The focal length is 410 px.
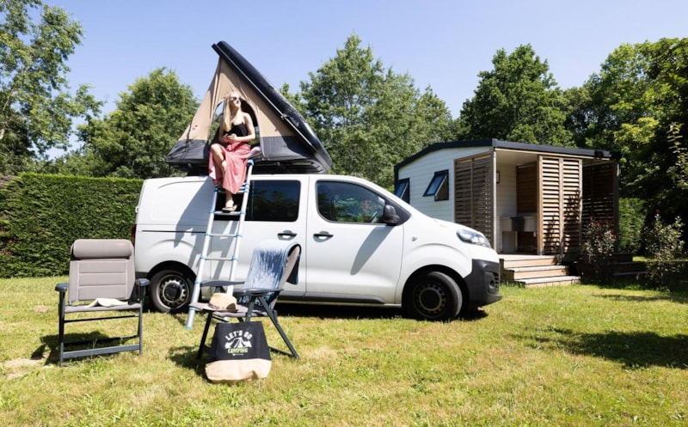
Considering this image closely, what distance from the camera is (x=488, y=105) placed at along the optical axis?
27.1 metres

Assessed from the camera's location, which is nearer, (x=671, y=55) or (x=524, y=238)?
(x=671, y=55)

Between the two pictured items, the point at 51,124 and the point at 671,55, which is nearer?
the point at 671,55

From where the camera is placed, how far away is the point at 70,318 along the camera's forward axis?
5512mm

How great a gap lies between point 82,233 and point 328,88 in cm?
1957

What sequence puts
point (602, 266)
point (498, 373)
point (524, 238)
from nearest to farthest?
point (498, 373)
point (602, 266)
point (524, 238)

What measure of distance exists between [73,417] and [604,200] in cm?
1243

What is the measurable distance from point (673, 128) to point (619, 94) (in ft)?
82.2

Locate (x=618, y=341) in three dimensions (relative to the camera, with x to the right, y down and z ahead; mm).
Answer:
(2922, 1363, 4367)

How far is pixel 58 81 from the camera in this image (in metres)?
21.5

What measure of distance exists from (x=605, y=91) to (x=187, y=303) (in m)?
30.0

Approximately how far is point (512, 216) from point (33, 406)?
11998mm

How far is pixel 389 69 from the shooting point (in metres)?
29.1

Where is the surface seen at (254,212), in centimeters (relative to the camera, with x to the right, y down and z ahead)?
(-125, -1, 579)

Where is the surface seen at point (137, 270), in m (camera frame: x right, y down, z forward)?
(-2.90, 0.80, 5.76)

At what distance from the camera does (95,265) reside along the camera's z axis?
4176 mm

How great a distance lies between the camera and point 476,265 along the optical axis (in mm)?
5219

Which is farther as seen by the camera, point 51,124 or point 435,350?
point 51,124

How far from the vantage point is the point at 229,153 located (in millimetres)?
5957

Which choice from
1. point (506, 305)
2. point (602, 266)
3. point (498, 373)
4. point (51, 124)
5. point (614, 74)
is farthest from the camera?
point (614, 74)

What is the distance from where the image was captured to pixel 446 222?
568cm

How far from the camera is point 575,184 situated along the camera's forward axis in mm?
10375

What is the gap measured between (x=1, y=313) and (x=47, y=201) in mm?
5610
